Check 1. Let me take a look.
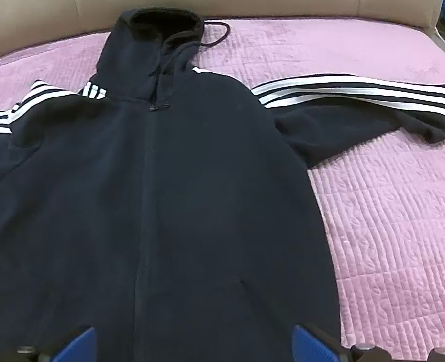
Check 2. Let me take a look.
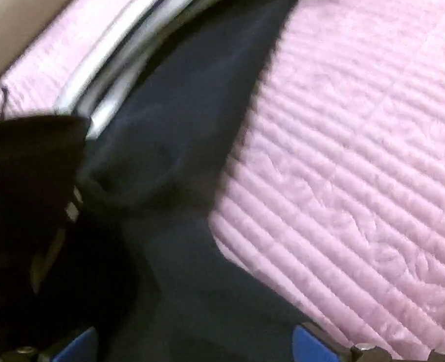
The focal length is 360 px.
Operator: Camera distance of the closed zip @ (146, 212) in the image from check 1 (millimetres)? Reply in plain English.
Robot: 443 millimetres, roughly.
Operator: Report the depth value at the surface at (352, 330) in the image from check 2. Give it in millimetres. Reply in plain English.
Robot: Around 136 millimetres.
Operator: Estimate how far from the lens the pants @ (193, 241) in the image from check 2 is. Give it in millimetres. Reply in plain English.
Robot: The camera is 182 millimetres from the pants @ (193, 241) in the image from check 2.
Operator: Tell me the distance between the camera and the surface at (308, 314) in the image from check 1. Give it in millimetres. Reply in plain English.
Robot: It's about 348 millimetres away.
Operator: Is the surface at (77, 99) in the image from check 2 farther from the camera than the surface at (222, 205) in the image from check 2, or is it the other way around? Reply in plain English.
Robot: Probably the surface at (77, 99) in the image from check 2.
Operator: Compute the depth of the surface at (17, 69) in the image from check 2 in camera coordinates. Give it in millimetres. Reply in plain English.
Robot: Somewhere near 464 millimetres.
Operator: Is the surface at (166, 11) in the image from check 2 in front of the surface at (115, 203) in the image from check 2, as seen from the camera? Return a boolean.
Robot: False
